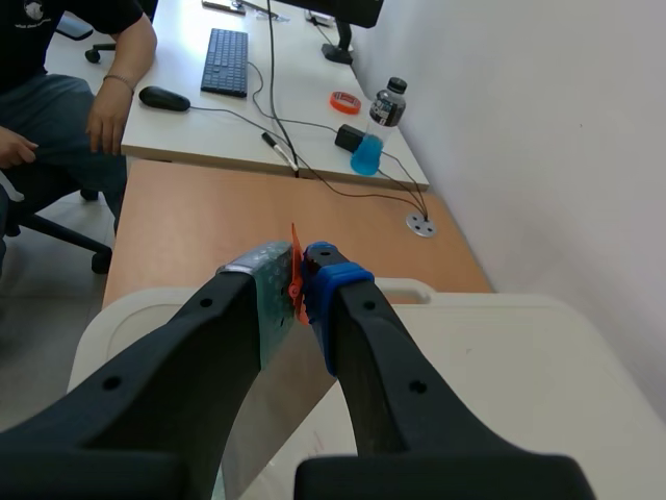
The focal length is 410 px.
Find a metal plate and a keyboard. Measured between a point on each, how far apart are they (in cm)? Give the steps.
Metal plate: pixel (424, 228), depth ≈ 88.9 cm
Keyboard: pixel (225, 70), depth ≈ 106.6 cm
Difference across the image ≈ 64.5 cm
Depth difference = 106.6 - 88.9 = 17.7 cm
Distance = √(difference across the image² + depth difference²) = √(64.5² + 17.7²) = 66.9 cm
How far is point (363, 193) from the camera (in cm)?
91.2
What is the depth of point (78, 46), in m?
2.209
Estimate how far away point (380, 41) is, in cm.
133.2
